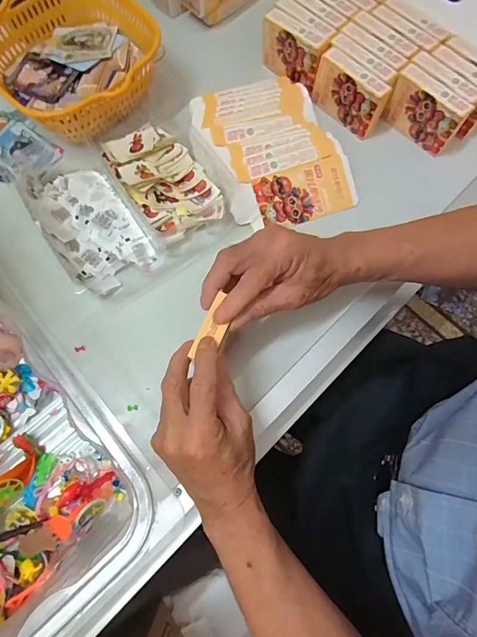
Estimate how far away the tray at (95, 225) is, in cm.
43.9
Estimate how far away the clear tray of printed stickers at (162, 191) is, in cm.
46.5
